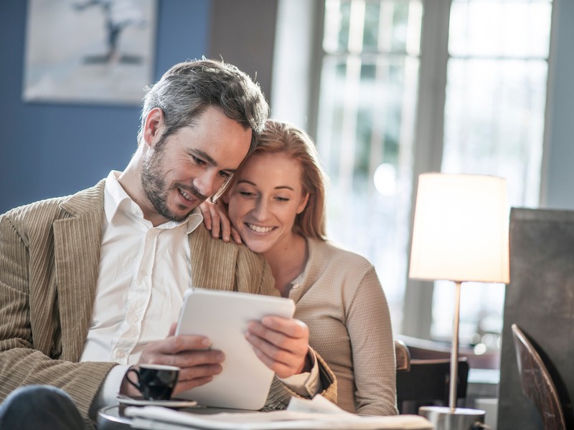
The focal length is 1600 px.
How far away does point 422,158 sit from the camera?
9.48m

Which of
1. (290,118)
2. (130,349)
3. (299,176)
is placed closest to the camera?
(130,349)

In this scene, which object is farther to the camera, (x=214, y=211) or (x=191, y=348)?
(x=214, y=211)

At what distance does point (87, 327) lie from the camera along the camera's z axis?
12.6 ft

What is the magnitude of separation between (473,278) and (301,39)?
16.2ft

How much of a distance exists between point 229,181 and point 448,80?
533 cm

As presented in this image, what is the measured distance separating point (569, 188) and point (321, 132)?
1.69m

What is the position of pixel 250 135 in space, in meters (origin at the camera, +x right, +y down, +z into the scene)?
(-0.09, -0.20, 4.09)

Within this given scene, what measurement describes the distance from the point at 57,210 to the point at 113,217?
0.19m

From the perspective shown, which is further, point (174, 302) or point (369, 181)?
point (369, 181)

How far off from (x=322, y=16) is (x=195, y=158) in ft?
19.3

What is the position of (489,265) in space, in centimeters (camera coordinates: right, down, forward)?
(58, 15, 460)

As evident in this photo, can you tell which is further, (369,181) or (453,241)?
(369,181)

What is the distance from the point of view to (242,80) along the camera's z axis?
4.10m

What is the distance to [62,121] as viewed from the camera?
29.5 ft

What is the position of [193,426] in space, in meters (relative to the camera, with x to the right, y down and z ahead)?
(-0.14, 0.31, 2.36)

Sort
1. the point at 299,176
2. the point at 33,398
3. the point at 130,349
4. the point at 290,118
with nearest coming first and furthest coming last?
the point at 33,398 → the point at 130,349 → the point at 299,176 → the point at 290,118

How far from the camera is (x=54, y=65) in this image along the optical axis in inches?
351

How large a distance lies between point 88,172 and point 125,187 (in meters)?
4.78

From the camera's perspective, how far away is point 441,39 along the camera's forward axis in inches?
375

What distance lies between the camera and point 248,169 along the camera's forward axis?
4369 mm

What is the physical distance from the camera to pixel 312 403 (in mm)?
2769

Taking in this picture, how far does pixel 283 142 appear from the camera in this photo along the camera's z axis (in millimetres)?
4458
